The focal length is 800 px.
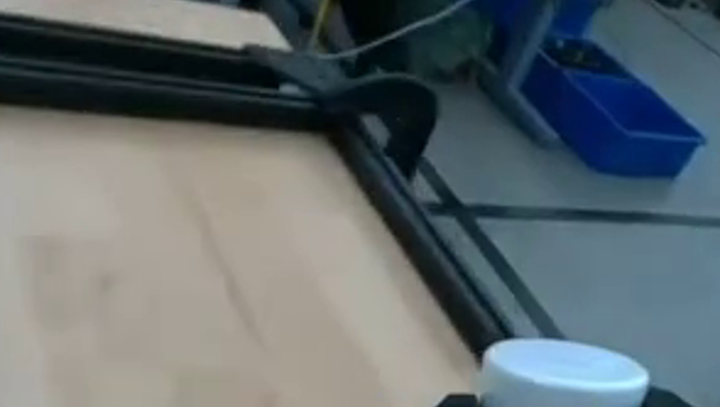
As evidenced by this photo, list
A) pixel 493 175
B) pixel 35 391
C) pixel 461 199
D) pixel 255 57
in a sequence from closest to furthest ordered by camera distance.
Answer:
pixel 35 391 → pixel 255 57 → pixel 461 199 → pixel 493 175

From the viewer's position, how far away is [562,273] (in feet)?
7.242

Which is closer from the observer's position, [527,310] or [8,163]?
[8,163]

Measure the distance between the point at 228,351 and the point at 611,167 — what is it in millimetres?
2683

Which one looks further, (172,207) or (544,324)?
(544,324)

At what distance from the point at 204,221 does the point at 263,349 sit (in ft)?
0.313

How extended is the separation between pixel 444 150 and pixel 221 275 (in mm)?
2208

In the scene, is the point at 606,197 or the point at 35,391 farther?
the point at 606,197

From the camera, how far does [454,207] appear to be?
7.547 ft

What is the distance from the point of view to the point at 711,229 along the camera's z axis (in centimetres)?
282.1

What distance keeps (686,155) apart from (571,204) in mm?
758

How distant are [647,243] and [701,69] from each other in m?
2.414

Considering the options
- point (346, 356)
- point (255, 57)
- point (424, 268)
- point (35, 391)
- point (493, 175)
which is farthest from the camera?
point (493, 175)

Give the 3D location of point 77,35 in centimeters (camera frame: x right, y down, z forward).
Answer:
(-16.8, -9.9, 52.0)

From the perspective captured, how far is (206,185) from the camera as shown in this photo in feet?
1.548

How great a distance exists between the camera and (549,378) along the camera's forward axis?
0.303ft

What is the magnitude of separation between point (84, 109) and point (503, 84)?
2.662 m

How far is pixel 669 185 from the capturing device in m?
3.026

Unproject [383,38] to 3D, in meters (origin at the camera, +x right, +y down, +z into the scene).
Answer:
(0.087, -0.536, 2.677)

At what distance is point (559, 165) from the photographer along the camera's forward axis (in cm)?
280.9

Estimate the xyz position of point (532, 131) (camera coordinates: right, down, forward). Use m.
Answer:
(0.645, -0.269, 2.924)

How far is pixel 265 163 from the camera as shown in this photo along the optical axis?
0.513 m

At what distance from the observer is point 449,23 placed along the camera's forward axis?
2.910 metres
